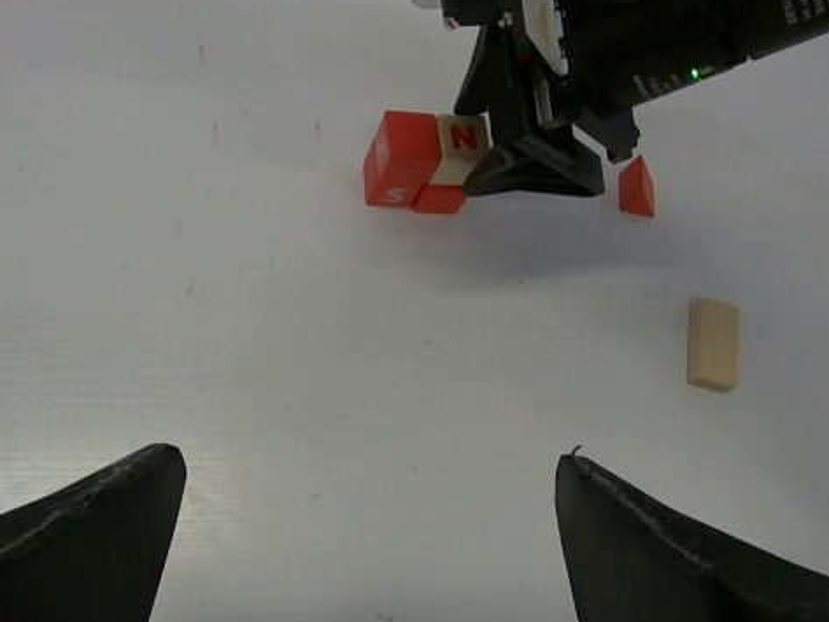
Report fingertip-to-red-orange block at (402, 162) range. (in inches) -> My estimate: 10.8 in.
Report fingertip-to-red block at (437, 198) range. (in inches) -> My estimate: 12.1 in.
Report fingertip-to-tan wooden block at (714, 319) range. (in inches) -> My estimate: 15.4 in.
